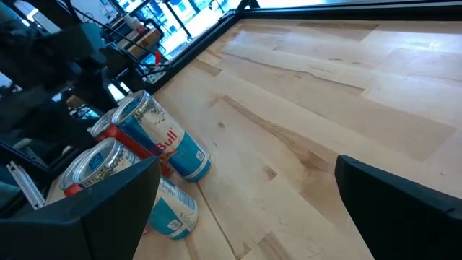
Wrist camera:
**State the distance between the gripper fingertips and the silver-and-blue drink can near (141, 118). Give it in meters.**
0.184

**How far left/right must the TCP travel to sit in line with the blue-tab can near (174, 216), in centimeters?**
left: 7.1

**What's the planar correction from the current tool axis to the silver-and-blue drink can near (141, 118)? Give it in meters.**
left: 0.106 / down: 0.023

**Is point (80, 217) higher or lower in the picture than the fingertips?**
lower

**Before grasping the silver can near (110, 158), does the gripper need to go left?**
yes

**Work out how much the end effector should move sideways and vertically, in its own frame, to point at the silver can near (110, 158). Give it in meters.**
left: 0.117 / down: 0.041

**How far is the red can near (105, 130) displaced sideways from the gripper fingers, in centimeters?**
left: 15.9

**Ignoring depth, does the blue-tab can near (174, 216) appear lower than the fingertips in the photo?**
yes

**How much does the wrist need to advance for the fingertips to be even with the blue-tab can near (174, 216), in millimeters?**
113

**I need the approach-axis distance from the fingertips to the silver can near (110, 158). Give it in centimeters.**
9.1

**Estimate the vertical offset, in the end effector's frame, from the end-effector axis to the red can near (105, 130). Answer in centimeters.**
down: 4.3

